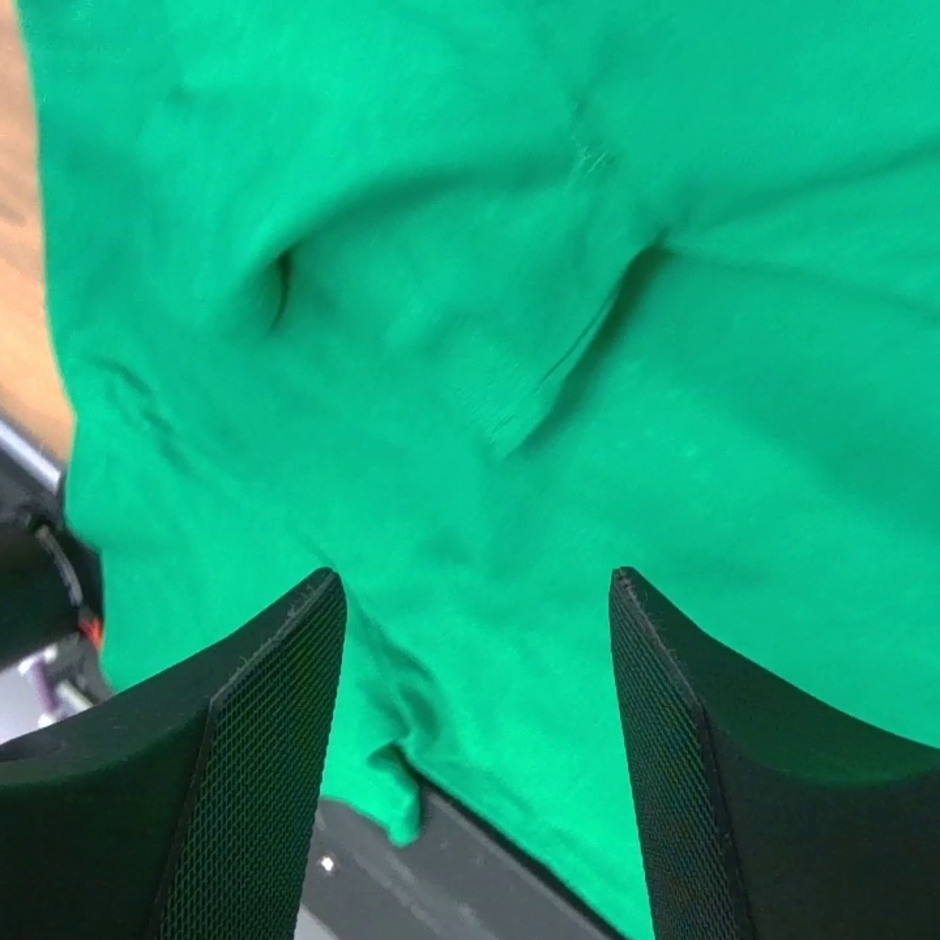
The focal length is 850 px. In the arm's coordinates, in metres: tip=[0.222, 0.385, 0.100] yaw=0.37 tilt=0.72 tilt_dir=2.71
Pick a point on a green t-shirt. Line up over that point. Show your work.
Green t-shirt: at (800, 304)
Going straight down, the gripper lands at: (663, 448)
Offset right in the picture ≈ 0.030 m
Offset up in the picture ≈ 0.040 m
Picture right, in the arm's axes = (cos(yaw), sin(yaw)) = (cos(0.37), sin(0.37)) = (0.932, 0.362)
Picture up, in the arm's axes = (-sin(yaw), cos(yaw)) = (-0.362, 0.932)
Move = offset right * picture right + offset up * picture up = 0.030 * (0.932, 0.362) + 0.040 * (-0.362, 0.932) = (0.013, 0.048) m
New position = tip + move = (0.222, 0.385) + (0.013, 0.048) = (0.235, 0.433) m
Length of the move = sqrt(0.013^2 + 0.048^2) = 0.050 m
Lined up to begin with (within 0.02 m)? 0.050 >= 0.02, so no
